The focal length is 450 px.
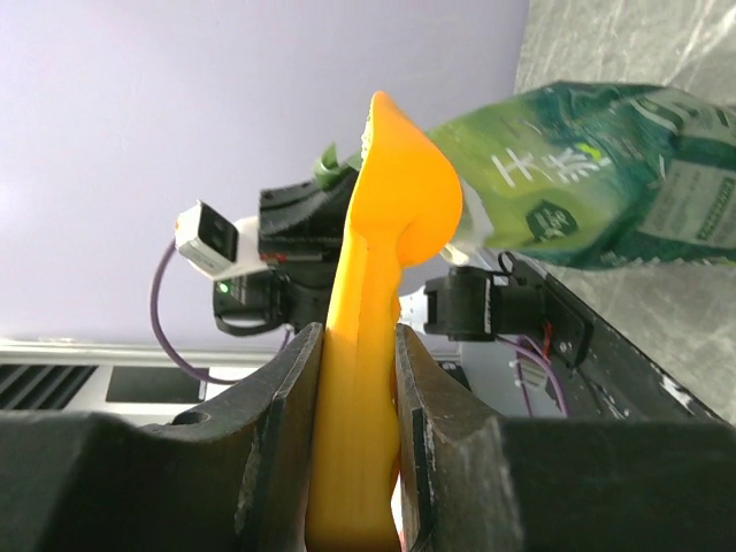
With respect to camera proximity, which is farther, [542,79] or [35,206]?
[35,206]

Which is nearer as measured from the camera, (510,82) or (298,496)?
(298,496)

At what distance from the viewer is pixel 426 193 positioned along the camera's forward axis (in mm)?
183

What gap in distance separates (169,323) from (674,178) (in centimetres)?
81.6

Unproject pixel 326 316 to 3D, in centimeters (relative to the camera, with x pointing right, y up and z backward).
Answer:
(-4.8, -4.1, -43.0)

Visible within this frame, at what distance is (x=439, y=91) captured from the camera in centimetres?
73.6

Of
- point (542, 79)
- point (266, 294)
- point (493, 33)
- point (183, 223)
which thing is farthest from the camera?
point (493, 33)

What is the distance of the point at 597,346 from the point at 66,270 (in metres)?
0.842

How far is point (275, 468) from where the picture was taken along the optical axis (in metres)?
0.072

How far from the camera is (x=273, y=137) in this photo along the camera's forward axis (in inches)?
29.11

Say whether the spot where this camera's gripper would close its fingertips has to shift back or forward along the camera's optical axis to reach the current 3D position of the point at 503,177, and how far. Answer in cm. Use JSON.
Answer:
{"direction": "forward", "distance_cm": 10.7}

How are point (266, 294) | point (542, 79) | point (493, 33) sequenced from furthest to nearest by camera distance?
point (493, 33)
point (542, 79)
point (266, 294)

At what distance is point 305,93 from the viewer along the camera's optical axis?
2.363ft

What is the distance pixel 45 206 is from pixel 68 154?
0.328 ft

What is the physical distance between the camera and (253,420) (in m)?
0.067

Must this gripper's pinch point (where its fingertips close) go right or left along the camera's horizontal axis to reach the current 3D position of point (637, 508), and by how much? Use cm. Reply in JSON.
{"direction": "right", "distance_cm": 2.2}

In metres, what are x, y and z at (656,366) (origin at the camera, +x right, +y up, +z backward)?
(0.235, -0.078, -0.377)

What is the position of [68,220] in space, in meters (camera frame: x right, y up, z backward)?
(-0.521, 0.091, -0.757)

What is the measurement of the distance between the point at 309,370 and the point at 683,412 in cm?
35.8

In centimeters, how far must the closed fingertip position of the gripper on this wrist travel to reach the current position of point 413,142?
8.4

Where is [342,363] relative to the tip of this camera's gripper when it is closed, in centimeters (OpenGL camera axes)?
(-0.4, -0.6, 2.5)

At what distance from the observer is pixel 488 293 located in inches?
20.57

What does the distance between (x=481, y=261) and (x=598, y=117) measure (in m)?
0.507

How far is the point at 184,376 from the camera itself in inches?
37.57

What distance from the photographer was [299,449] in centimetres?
9.4

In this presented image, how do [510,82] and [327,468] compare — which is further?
[510,82]

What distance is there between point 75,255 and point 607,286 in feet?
2.707
